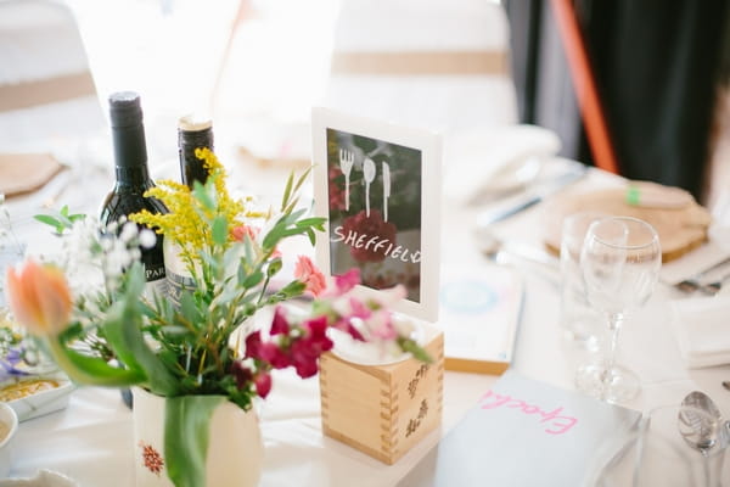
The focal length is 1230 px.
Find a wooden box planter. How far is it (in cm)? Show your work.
Location: (382, 402)
Endpoints: (323, 415), (442, 388)
Apparent size = sqrt((442 - 323)^2 + (415 - 388)^2) = 122 px
True size ≈ 10.6 cm
Distance = focal length * true size / apparent size = 1230 * 10.6 / 122 = 106.9 cm
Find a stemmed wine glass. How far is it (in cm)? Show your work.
Location: (617, 295)
Endpoints: (605, 399), (624, 217)
Apparent size = sqrt((624 - 605)^2 + (399 - 217)^2) = 183 px
True size ≈ 17.2 cm
Distance = focal length * true size / apparent size = 1230 * 17.2 / 183 = 115.6 cm
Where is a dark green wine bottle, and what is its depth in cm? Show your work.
Location: (134, 186)
Endpoints: (124, 91), (132, 406)
Apparent size = sqrt((132 - 124)^2 + (406 - 91)^2) = 315 px
True size ≈ 28.0 cm
Distance = focal length * true size / apparent size = 1230 * 28.0 / 315 = 109.3 cm
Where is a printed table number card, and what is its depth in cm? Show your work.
Location: (380, 206)
Endpoints: (351, 116), (416, 315)
Apparent size = sqrt((416 - 351)^2 + (315 - 116)^2) = 209 px
True size ≈ 18.3 cm
Distance = focal length * true size / apparent size = 1230 * 18.3 / 209 = 107.7 cm
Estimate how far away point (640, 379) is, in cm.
118.9
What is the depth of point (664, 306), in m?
1.303
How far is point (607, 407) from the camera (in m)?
1.130
